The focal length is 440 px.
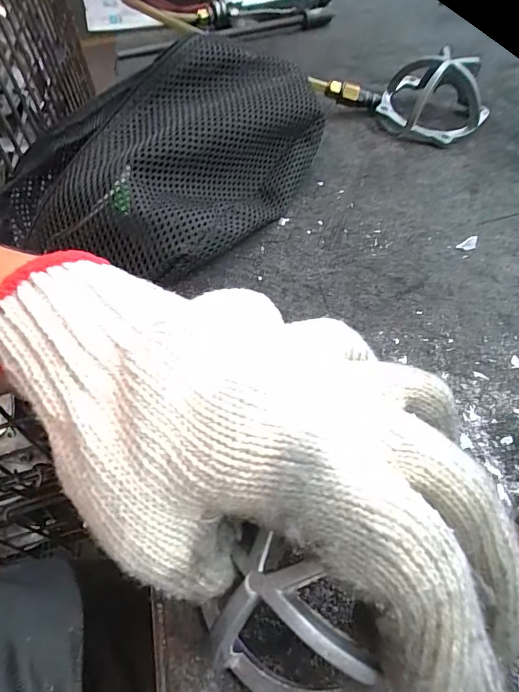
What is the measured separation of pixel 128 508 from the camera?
110mm

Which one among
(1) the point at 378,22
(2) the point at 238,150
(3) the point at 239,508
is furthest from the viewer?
(1) the point at 378,22

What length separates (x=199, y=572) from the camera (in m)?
0.119

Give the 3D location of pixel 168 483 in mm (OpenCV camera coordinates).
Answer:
(-22, 34, 108)

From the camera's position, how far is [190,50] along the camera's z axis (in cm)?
29.1

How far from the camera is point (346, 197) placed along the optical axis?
0.316 meters

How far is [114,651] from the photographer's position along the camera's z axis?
0.850 feet

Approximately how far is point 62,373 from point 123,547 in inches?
1.87

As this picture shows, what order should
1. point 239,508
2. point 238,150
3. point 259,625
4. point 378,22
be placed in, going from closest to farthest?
point 239,508 < point 259,625 < point 238,150 < point 378,22

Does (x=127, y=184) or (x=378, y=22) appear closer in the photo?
(x=127, y=184)

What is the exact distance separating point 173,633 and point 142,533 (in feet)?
0.246

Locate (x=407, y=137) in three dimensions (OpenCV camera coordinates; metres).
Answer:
(0.118, -0.167, 0.353)

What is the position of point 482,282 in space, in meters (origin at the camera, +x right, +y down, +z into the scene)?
(0.130, -0.037, 0.258)

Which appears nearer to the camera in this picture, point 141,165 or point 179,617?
point 179,617

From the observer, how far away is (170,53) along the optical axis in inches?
11.83

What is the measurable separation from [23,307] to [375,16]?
552 millimetres

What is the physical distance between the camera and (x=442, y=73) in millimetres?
334

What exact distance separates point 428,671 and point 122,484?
0.085 m

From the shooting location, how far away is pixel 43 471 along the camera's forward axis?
1.691 ft

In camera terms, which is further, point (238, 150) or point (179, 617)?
point (238, 150)

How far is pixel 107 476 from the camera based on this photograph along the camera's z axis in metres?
0.109

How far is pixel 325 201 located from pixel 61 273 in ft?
0.744

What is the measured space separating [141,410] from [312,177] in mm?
273
